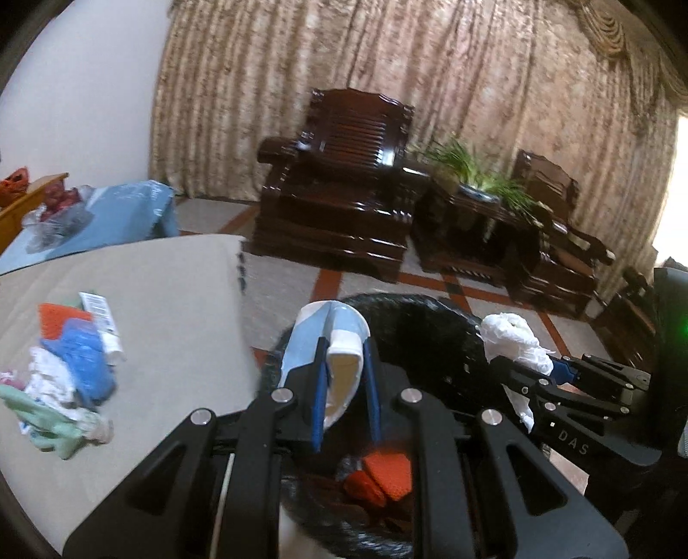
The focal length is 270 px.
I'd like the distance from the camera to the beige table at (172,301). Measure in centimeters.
32.2 centimeters or so.
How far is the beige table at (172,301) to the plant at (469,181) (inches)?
Somewhere around 62.8 inches.
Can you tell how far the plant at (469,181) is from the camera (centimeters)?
The camera is 139.4 centimeters from the plant at (469,181).
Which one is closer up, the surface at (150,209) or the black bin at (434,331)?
Closer: the black bin at (434,331)
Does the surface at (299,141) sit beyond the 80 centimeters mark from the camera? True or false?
True.
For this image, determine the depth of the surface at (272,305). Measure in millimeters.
The surface at (272,305) sits about 1097 millimeters away.
